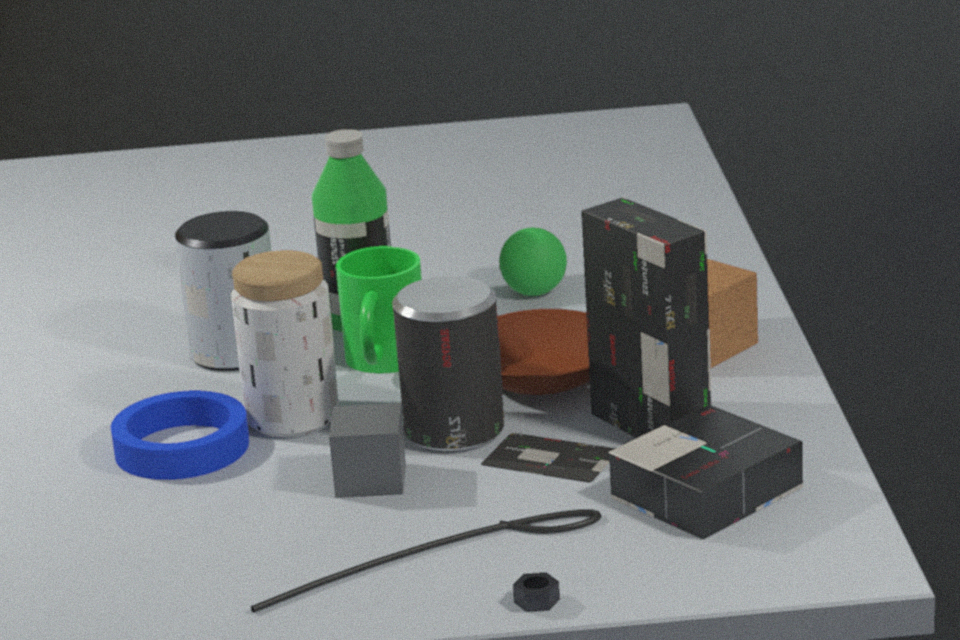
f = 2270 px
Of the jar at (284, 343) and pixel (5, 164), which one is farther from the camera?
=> pixel (5, 164)
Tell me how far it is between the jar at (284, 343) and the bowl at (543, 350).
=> 0.8 feet
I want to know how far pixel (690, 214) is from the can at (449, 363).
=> 1.6 feet
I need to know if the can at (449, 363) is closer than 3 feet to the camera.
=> no
